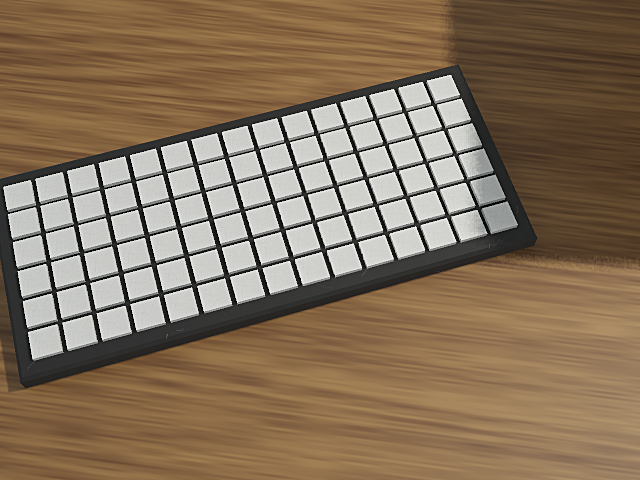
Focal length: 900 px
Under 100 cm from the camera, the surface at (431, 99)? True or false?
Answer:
True
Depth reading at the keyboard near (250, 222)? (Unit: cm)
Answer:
About 52.1 cm
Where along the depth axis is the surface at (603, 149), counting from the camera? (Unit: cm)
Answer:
About 56.3 cm
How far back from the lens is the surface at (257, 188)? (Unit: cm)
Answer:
About 53.1 cm
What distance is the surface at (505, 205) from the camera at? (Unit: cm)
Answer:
About 52.6 cm
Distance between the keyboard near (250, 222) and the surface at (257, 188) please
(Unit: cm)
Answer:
About 2.3 cm
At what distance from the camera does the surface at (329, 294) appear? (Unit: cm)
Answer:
About 50.6 cm
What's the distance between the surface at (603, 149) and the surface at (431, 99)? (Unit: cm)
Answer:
About 11.2 cm
